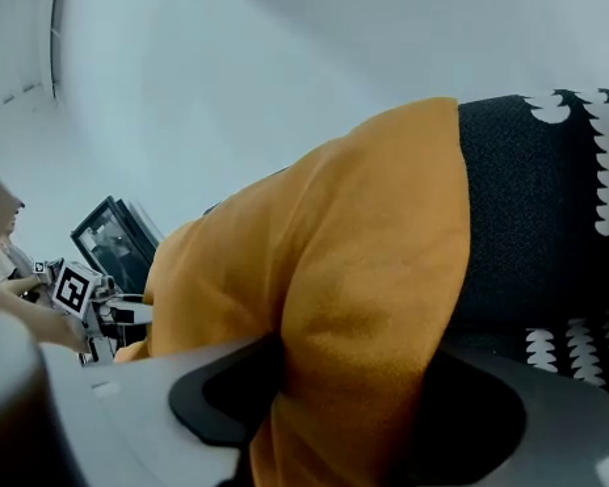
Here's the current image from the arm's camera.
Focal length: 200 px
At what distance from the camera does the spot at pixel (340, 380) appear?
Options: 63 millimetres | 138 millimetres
63 millimetres

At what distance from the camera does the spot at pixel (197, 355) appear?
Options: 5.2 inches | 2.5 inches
2.5 inches

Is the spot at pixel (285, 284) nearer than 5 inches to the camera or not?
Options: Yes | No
Yes

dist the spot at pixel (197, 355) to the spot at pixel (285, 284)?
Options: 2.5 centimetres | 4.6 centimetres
4.6 centimetres

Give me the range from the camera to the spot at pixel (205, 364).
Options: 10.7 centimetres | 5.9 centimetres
5.9 centimetres

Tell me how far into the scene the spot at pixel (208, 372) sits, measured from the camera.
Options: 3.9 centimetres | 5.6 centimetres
5.6 centimetres

